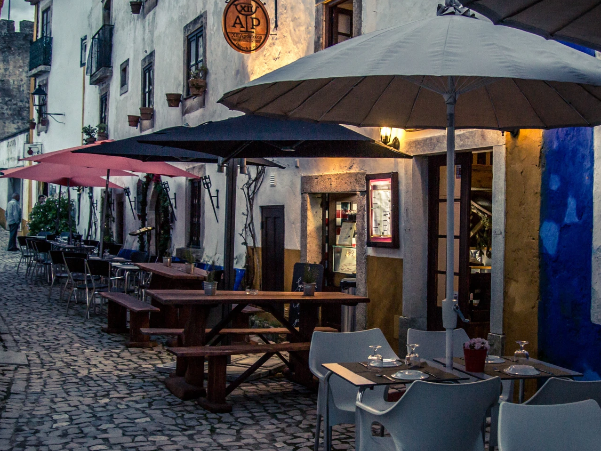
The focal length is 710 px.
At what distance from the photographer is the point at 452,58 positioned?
135 inches

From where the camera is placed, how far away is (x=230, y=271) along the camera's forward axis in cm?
785

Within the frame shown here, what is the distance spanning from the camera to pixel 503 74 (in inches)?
132

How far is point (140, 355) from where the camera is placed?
8773 millimetres

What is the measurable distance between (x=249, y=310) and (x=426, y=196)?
2440mm

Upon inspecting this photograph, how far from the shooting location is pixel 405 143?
793cm

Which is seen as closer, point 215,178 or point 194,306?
point 194,306

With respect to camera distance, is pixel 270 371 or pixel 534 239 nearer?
pixel 534 239

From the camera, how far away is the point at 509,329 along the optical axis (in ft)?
21.0

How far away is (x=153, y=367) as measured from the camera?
8089mm

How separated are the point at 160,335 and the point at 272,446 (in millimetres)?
4373

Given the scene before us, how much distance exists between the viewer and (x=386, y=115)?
16.0ft

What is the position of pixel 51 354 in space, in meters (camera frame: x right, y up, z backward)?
(-2.97, -1.54, -8.70)

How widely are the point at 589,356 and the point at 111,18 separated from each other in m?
18.8

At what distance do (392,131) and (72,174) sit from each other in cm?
752

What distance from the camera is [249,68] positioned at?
1154cm

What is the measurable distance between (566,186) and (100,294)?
695 cm

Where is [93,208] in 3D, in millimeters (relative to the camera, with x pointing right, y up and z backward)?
(-6449, 518, -22748)

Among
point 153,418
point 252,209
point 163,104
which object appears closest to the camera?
point 153,418

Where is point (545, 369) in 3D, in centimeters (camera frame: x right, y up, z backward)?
(151, -89, -431)

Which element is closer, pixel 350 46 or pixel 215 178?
pixel 350 46

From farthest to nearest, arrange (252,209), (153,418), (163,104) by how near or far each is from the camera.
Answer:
(163,104) > (252,209) > (153,418)

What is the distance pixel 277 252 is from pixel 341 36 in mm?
3431
